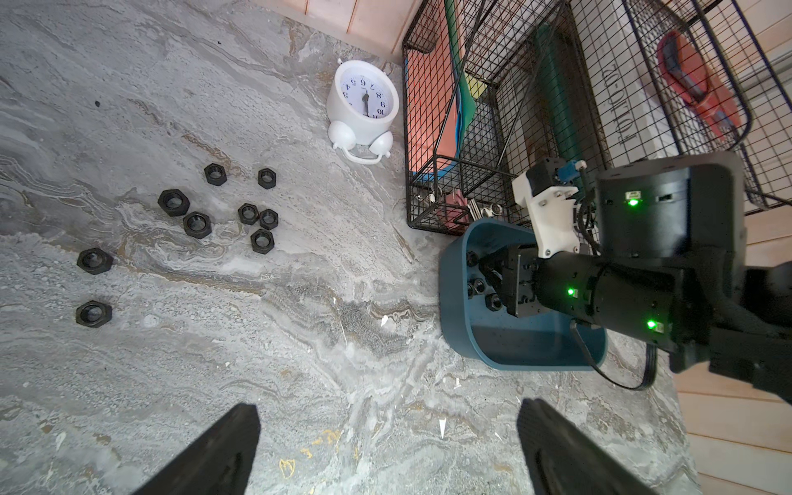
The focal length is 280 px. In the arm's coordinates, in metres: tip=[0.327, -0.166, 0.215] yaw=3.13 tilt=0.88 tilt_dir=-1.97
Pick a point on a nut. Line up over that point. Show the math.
Nut: pixel (95, 260)
Where the gripper would land: (302, 373)
Gap right in the image: about -0.172 m
Gap up in the image: about 0.086 m
Image right, in the arm's axes = (cos(yaw), sin(yaw)) = (cos(3.13), sin(3.13)) = (-1.000, 0.012)
Image up, in the arm's axes = (-sin(yaw), cos(yaw)) = (-0.012, -1.000)
Move = gap right * image right + gap up * image up = -0.172 * (-1.000, 0.012) + 0.086 * (-0.012, -1.000) = (0.171, -0.088) m
Target = tip + move = (0.327, -0.166) + (0.171, -0.088) = (0.498, -0.254) m
Length of the move = sqrt(0.171^2 + (-0.088)^2) = 0.192 m
Already lined up (within 0.02 m)? 0.192 >= 0.02, so no
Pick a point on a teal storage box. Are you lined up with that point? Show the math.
Teal storage box: pixel (529, 344)
Where the gripper would land: (302, 373)
Gap right in the image: about 0.309 m
Gap up in the image: about 0.026 m
Image right, in the arm's axes = (cos(yaw), sin(yaw)) = (cos(3.13), sin(3.13)) = (-1.000, 0.012)
Image up, in the arm's axes = (-sin(yaw), cos(yaw)) = (-0.012, -1.000)
Move = gap right * image right + gap up * image up = 0.309 * (-1.000, 0.012) + 0.026 * (-0.012, -1.000) = (-0.309, -0.022) m
Target = tip + move = (0.327, -0.166) + (-0.309, -0.022) = (0.018, -0.188) m
Length of the move = sqrt((-0.309)^2 + (-0.022)^2) = 0.310 m
Lined up (within 0.02 m)? 0.310 >= 0.02, so no
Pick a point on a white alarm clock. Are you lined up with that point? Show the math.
White alarm clock: pixel (361, 98)
Where the gripper would land: (302, 373)
Gap right in the image: about 0.040 m
Gap up in the image: about 0.300 m
Image right, in the arm's axes = (cos(yaw), sin(yaw)) = (cos(3.13), sin(3.13)) = (-1.000, 0.012)
Image up, in the arm's axes = (-sin(yaw), cos(yaw)) = (-0.012, -1.000)
Move = gap right * image right + gap up * image up = 0.040 * (-1.000, 0.012) + 0.300 * (-0.012, -1.000) = (-0.044, -0.300) m
Target = tip + move = (0.327, -0.166) + (-0.044, -0.300) = (0.283, -0.466) m
Length of the move = sqrt((-0.044)^2 + (-0.300)^2) = 0.303 m
Lined up (within 0.02 m)? 0.303 >= 0.02, so no
